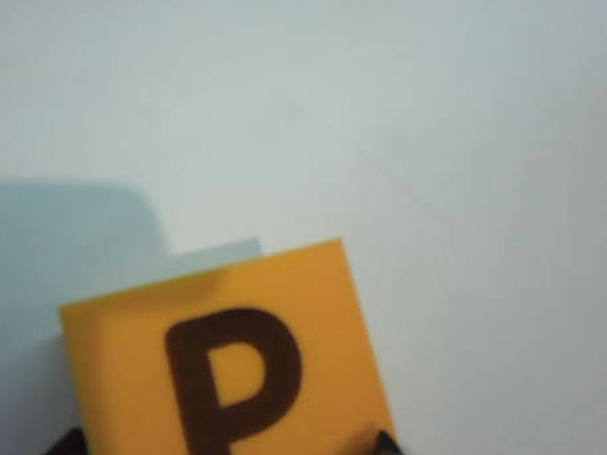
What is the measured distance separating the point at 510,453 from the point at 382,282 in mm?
55

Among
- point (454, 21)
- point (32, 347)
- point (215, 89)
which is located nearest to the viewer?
point (32, 347)

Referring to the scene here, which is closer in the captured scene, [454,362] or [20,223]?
[20,223]

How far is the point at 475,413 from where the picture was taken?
0.159 metres

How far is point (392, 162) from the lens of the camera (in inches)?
6.59

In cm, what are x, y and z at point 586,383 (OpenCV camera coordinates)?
(7.8, 4.3, 16.9)

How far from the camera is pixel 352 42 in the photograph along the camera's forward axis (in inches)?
6.76

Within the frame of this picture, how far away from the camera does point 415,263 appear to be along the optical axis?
16.3 cm

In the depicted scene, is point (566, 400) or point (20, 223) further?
point (566, 400)

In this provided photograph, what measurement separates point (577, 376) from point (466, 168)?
6.5 cm

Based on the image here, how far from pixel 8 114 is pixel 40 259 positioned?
37mm

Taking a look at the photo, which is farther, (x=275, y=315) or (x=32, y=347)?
(x=32, y=347)

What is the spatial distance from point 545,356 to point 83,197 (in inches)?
5.09

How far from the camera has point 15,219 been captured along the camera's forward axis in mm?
140

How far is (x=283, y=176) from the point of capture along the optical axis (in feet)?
0.520

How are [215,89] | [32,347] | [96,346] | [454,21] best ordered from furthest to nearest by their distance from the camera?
[454,21]
[215,89]
[32,347]
[96,346]

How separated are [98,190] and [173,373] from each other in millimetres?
67

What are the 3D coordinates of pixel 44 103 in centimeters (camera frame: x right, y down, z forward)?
(-6.4, -3.1, 14.7)

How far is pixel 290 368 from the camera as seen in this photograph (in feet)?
0.338

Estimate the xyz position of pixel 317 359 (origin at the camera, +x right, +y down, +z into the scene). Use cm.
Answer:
(0.2, 2.3, 10.5)

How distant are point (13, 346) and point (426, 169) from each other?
4.51 inches

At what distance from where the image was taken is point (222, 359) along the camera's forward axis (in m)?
0.099

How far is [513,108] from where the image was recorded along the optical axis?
181 mm
